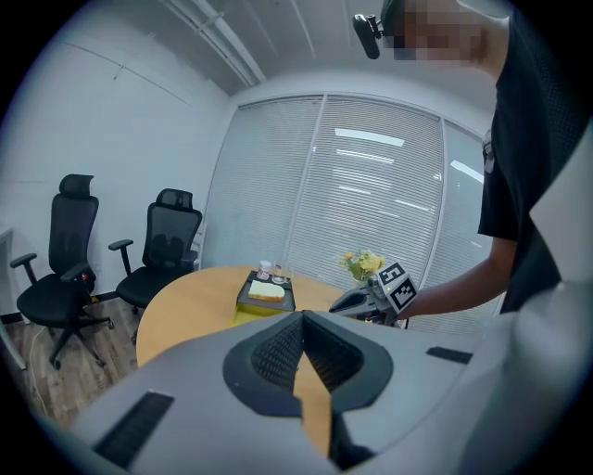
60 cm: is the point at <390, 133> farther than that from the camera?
Yes
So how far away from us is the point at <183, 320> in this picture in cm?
~32 cm
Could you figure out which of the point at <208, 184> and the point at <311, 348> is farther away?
The point at <208, 184>
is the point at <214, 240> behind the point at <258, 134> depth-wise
Yes
